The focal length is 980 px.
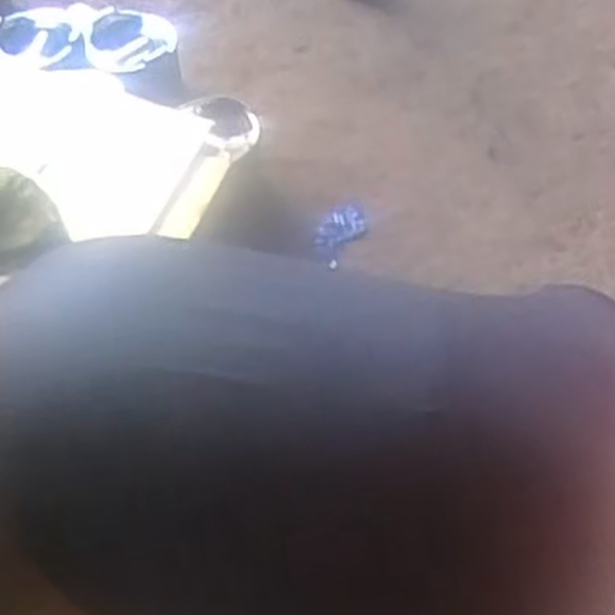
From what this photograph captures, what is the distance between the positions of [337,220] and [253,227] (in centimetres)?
8.0

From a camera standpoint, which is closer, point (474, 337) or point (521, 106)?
point (474, 337)

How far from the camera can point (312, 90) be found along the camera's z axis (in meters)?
1.00

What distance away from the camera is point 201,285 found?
357mm

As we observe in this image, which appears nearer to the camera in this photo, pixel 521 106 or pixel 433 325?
pixel 433 325

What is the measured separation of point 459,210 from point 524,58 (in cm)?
22.9

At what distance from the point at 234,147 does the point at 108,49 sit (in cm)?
20.3

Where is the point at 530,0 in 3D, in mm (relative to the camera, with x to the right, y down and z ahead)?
(247, -340, 1074)

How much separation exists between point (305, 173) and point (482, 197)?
0.17m

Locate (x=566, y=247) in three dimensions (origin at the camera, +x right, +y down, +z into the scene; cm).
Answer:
(23.0, -5.6, 90.2)

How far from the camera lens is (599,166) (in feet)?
3.15

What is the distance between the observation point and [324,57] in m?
1.03

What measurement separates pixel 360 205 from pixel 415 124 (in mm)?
119

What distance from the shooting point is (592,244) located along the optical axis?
0.91m

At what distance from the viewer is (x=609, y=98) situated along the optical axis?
3.320 feet

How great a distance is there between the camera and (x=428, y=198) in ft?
3.02

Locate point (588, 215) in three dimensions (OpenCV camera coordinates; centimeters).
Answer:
(25.5, -8.7, 92.1)

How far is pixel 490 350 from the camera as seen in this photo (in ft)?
1.27

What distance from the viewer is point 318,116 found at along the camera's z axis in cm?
97.9

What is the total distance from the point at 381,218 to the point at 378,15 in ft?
0.95
